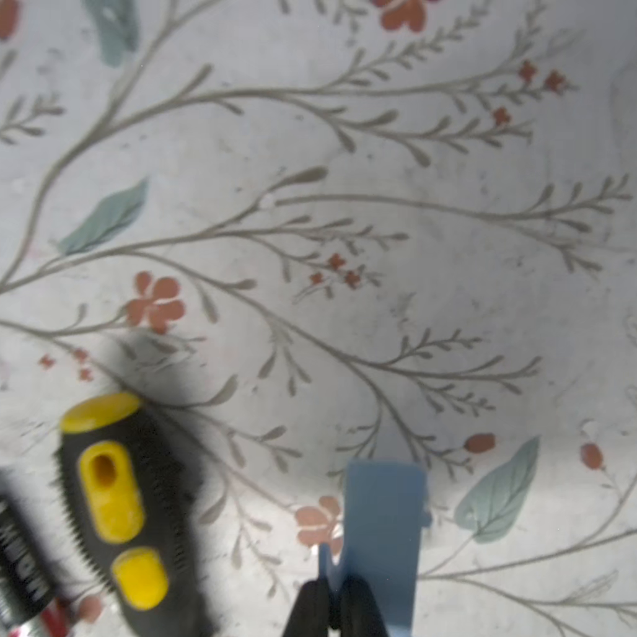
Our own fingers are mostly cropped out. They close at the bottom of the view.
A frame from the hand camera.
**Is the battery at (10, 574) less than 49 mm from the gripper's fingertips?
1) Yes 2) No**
2

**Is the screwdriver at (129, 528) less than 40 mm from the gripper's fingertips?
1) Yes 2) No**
2

